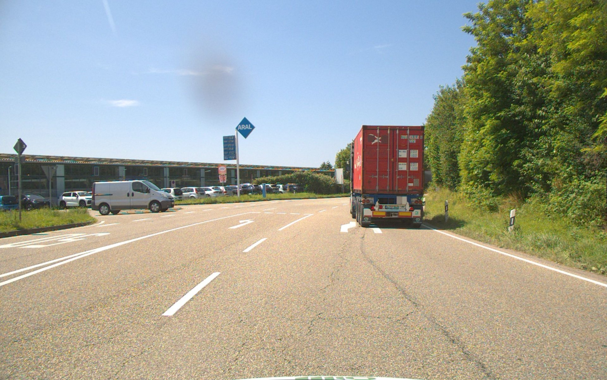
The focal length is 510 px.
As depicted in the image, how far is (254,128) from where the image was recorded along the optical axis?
5105 cm

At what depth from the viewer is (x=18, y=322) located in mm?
5632

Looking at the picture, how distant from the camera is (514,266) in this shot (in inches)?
413

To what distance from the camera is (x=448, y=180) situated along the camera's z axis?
40699 millimetres

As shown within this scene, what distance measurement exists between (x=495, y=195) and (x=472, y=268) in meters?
17.1

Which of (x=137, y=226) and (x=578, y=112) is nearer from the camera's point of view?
(x=578, y=112)

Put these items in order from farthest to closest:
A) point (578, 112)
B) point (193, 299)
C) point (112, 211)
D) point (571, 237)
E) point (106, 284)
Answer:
point (112, 211)
point (578, 112)
point (571, 237)
point (106, 284)
point (193, 299)

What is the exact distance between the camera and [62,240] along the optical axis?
14.3 m

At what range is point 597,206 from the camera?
14874 millimetres

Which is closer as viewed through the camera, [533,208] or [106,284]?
[106,284]

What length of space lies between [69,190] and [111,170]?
7.55m

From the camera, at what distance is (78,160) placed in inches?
2236

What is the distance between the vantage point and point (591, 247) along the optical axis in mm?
11381

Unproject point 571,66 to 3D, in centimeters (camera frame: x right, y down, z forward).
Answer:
(849, -370, 1646)

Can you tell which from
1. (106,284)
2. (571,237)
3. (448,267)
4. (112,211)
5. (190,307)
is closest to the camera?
(190,307)

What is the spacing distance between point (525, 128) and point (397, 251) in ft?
39.9

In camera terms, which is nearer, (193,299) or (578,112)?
(193,299)

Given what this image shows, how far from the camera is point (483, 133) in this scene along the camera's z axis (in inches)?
908

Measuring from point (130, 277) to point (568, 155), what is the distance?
15260mm

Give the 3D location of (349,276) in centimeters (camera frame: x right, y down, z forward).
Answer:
(73, 151, 907)

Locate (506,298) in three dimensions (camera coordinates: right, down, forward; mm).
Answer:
(2805, 1507, 7221)

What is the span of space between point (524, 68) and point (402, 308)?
55.2ft

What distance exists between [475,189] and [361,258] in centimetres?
1804
